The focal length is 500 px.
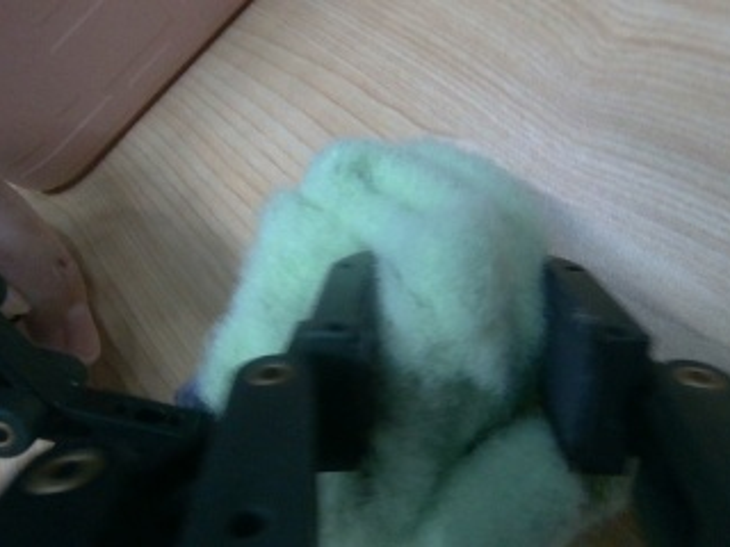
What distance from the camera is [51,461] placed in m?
0.060

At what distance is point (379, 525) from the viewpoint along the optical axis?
77 millimetres

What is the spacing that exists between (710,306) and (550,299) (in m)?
0.041

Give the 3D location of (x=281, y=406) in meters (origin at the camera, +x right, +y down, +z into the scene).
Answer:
(-0.010, 0.017, 0.063)

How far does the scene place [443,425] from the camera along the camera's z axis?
3.00 inches

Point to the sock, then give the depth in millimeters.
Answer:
(425, 215), 87 millimeters

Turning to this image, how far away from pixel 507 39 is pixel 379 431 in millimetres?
126

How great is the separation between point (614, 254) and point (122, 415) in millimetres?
105

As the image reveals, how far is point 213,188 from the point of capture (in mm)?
181

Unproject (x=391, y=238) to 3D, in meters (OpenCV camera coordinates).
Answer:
(0.005, -0.006, 0.087)

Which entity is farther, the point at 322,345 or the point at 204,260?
the point at 204,260

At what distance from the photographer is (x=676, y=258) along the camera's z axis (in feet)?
0.340

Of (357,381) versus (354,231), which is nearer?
(357,381)

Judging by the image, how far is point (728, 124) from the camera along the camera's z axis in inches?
4.28

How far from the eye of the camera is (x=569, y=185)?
12.1cm

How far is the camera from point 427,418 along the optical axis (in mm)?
76

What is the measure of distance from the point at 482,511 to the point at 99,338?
5.96 inches

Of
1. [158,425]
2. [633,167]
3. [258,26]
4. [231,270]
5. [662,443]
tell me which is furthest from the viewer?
[258,26]
